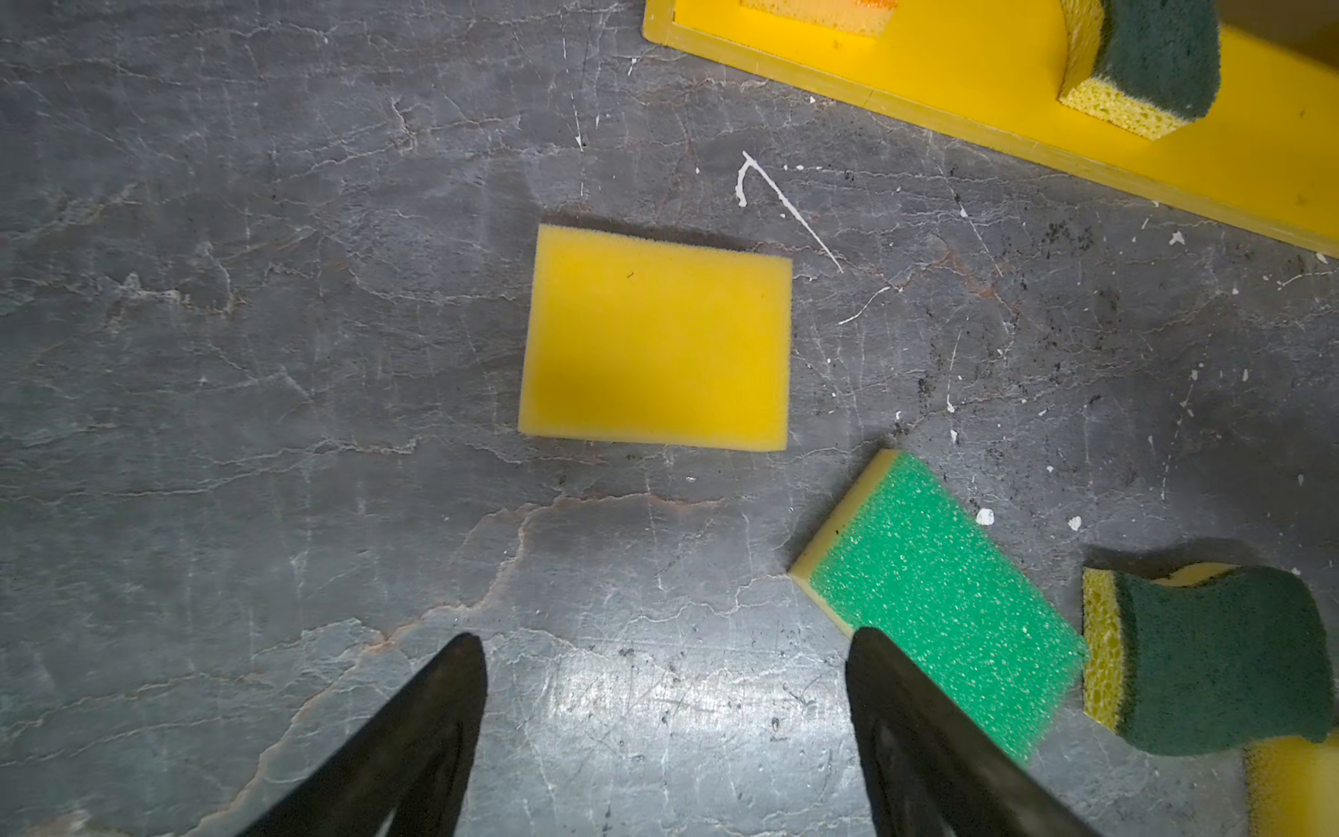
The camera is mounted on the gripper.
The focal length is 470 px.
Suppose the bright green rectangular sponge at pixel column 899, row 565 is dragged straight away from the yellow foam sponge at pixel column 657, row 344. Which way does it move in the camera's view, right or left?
right
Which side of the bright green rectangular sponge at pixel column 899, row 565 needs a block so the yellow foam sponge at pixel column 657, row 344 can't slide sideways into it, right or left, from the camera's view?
left
